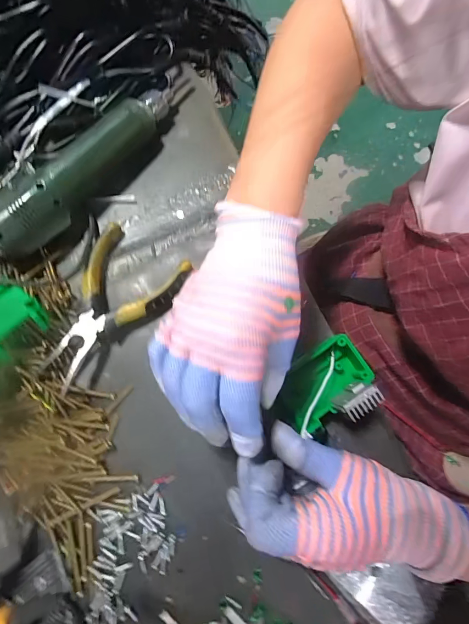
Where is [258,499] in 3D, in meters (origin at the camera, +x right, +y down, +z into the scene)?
(0.014, 0.112, 0.204)

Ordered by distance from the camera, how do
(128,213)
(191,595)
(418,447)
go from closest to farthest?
(191,595)
(128,213)
(418,447)

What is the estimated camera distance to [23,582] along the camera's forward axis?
25.9 cm

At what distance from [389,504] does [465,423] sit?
19.0cm

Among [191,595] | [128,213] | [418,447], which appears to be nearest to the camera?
[191,595]

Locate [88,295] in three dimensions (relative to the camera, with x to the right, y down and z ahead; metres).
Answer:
(-0.127, -0.015, 0.298)

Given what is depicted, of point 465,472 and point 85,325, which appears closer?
point 85,325

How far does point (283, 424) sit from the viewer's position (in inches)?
9.41

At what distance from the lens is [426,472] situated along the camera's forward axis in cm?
39.1

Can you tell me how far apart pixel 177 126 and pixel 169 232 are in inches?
4.76

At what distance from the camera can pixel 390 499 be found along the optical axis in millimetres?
207

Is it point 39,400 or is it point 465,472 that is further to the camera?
point 465,472

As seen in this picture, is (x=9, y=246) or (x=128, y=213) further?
(x=128, y=213)

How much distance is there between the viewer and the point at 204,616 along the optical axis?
26.8cm

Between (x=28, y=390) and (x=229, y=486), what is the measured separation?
0.186 m

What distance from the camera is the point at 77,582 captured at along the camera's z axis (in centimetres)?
26.5

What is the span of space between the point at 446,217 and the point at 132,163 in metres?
0.276

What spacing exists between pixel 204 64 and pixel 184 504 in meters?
0.461

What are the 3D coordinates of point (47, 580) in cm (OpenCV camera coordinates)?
(-14.0, 20.2, 25.6)

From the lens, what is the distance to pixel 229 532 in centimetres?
27.5

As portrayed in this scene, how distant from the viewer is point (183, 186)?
342 millimetres

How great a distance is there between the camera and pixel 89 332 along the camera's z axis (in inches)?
11.37

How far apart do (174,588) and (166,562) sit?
2.0 cm
